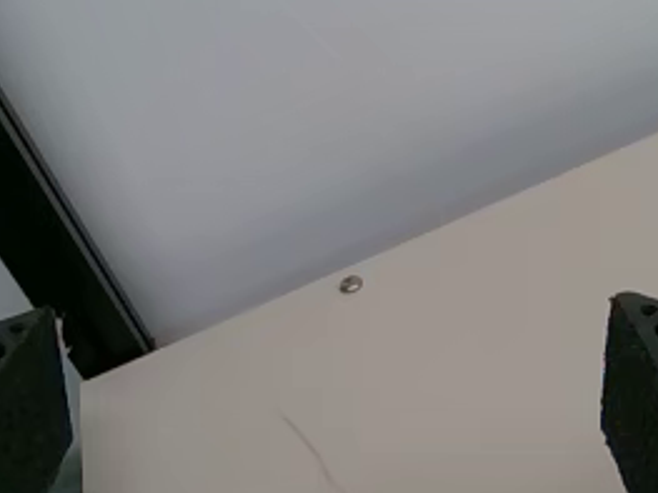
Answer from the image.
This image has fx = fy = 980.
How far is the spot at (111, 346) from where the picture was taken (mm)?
around 629 millimeters
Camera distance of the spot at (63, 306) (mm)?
around 609 millimeters
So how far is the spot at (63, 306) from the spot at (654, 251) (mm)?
around 352 millimeters
